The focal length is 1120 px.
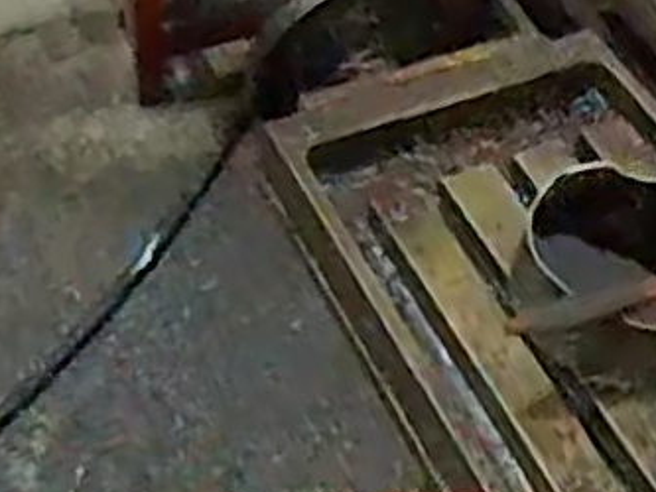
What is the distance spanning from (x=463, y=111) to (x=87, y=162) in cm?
119.7

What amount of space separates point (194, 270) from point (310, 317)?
18.0cm

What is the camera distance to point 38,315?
168.1 centimetres

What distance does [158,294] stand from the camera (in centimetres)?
160.3

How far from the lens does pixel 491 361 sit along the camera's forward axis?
0.555m

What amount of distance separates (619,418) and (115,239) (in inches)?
49.57

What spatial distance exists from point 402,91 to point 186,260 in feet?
3.242

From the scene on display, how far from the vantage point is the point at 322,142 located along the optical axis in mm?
651

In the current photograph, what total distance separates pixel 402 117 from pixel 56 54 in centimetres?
136.0

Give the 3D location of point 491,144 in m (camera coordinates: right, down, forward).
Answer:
(0.105, -0.065, 0.711)

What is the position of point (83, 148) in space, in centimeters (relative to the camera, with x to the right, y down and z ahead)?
(-38.6, -15.6, 179.8)

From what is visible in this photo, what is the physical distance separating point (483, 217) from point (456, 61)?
0.123 metres

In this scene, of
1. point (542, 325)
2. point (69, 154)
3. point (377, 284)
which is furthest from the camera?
point (69, 154)

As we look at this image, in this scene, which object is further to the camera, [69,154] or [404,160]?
[69,154]

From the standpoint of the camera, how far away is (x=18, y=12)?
1922 mm

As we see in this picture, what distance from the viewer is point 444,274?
0.580m

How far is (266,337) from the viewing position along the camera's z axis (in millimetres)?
1616

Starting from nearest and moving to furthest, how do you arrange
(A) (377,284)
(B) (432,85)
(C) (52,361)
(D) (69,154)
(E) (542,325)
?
1. (E) (542,325)
2. (A) (377,284)
3. (B) (432,85)
4. (C) (52,361)
5. (D) (69,154)

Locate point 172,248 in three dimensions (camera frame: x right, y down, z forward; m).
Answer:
(-0.223, 0.003, 1.634)

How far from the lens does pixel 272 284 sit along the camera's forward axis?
162.9 centimetres

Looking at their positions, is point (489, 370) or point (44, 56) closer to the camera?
point (489, 370)

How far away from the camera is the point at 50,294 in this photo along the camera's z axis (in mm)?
1694

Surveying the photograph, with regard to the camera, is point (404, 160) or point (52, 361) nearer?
point (404, 160)
